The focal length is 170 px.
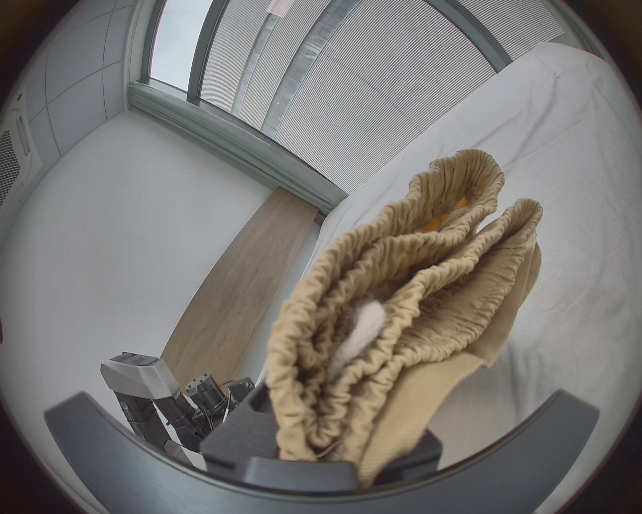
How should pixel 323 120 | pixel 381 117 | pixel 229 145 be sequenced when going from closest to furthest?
pixel 381 117 < pixel 323 120 < pixel 229 145

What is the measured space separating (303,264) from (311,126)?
946mm

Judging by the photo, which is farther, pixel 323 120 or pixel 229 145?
pixel 229 145

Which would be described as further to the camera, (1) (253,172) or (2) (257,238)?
(1) (253,172)

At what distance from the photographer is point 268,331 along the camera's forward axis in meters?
0.90

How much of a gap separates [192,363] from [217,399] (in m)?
0.68

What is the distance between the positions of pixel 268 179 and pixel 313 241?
0.62 meters

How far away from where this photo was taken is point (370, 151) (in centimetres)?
100.3

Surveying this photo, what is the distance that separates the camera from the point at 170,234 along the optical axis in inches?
33.13

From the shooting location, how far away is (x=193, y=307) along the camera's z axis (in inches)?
30.11

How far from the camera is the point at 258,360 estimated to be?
81.2 centimetres

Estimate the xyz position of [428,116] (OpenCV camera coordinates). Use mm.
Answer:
(609, -798, 706)

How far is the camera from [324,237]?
3.656 feet

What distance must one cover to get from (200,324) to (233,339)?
19.4 centimetres

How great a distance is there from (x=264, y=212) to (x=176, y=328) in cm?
90.0

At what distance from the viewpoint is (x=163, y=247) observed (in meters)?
0.80

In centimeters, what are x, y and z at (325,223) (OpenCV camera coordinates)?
(3.7, -26.7, 131.8)

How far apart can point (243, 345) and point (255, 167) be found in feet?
4.03

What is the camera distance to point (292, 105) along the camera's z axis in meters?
0.91

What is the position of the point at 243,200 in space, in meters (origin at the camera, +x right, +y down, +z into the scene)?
(-0.572, -0.424, 1.195)

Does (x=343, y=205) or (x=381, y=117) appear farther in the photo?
(x=343, y=205)

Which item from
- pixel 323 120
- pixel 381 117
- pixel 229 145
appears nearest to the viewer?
pixel 381 117

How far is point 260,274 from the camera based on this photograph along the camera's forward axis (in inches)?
39.41
